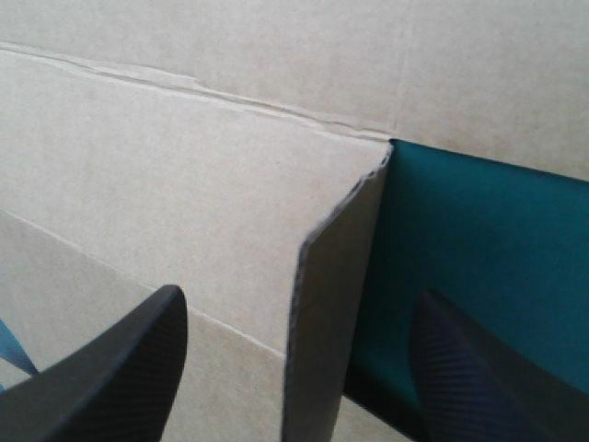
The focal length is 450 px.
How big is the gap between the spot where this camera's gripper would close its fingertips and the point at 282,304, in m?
0.080

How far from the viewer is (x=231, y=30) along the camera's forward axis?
6.70 inches

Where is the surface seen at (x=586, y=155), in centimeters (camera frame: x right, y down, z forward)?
(7.6, -1.2, 12.0)

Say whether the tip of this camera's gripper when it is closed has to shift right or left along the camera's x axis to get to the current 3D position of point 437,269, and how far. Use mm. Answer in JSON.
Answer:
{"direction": "right", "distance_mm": 48}

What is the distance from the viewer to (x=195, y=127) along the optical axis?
19.6cm

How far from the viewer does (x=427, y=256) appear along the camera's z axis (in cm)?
15.5

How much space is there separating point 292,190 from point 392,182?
0.137 ft

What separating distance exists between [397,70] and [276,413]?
174 mm

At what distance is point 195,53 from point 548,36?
12.5cm

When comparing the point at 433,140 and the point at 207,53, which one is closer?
the point at 433,140

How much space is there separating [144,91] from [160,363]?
14.1 cm

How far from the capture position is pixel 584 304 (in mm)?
132

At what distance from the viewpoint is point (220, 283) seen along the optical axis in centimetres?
22.0

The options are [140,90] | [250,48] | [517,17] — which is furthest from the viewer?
[140,90]

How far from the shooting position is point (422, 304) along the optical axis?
111 mm

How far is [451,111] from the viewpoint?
5.32 inches

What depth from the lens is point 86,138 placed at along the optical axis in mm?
245

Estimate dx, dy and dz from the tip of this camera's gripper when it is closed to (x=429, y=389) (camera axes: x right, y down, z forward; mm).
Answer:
(30, 12, -16)

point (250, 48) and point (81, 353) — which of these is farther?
point (250, 48)

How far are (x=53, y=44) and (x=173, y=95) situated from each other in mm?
87

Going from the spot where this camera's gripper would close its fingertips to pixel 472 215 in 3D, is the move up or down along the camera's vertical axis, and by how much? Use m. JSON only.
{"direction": "up", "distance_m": 0.027}

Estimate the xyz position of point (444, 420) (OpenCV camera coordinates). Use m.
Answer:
(0.032, 0.047, 0.099)

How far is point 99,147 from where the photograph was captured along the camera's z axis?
24.1 centimetres

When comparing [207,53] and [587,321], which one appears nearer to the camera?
[587,321]

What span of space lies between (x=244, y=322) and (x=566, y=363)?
0.438 feet

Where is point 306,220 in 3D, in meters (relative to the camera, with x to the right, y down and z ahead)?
(0.005, 0.008, 0.178)

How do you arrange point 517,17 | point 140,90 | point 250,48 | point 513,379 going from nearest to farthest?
point 513,379, point 517,17, point 250,48, point 140,90
